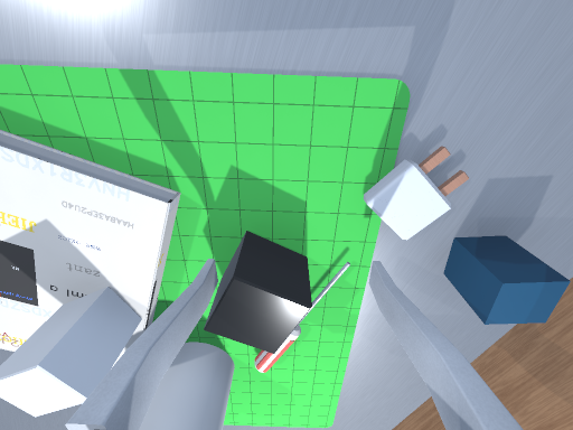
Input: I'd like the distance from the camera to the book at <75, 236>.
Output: 17.0 cm
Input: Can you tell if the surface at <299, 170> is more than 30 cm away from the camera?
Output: nope
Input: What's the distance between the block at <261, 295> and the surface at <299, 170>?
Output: 8.2 cm
